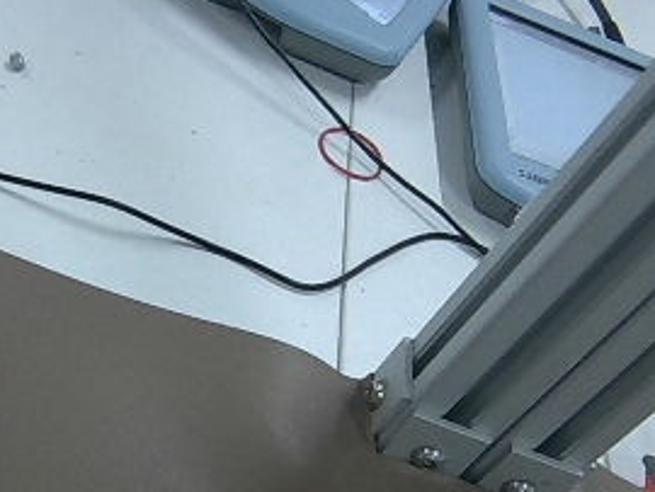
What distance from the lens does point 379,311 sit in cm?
58.6

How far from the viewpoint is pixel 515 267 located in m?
0.330

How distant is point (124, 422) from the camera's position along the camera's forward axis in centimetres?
32.2

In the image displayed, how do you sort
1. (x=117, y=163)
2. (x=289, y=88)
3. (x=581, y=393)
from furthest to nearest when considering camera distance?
(x=289, y=88), (x=117, y=163), (x=581, y=393)

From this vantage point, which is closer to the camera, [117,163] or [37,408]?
[37,408]

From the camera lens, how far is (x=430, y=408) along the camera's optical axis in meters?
0.346

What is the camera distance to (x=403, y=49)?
71.8 cm

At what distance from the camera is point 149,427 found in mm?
325

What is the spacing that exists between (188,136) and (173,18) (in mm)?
103

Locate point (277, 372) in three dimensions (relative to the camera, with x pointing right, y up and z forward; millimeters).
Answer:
(-16, -40, 363)

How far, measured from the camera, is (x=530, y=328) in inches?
12.88

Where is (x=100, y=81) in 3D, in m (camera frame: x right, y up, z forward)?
(-0.121, 0.088, 0.609)

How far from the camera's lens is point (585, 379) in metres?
0.335

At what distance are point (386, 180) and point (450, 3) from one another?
209 mm

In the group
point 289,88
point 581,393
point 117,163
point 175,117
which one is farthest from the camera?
point 289,88

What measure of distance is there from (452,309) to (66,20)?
367mm

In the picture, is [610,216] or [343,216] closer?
[610,216]

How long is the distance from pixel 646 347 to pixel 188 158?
0.325m

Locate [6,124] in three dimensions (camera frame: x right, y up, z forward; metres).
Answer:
(-0.158, 0.060, 0.551)

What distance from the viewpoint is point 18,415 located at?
306 millimetres

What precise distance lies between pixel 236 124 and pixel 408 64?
0.574 ft

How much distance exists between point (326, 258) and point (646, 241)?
302 mm

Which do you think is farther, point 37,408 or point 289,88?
point 289,88
